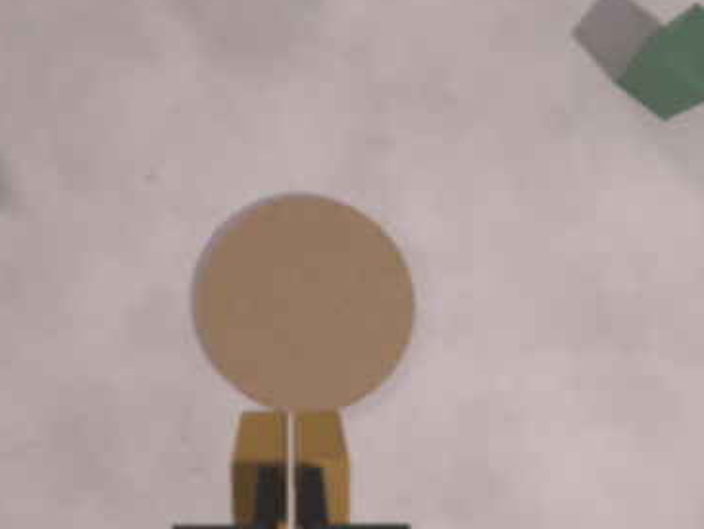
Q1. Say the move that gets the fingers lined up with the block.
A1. Right 15.6 centimeters / up 10.1 centimeters

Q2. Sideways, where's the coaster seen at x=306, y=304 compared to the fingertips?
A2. Right 0.7 centimeters

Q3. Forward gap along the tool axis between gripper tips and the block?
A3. Approximately 11.6 centimeters

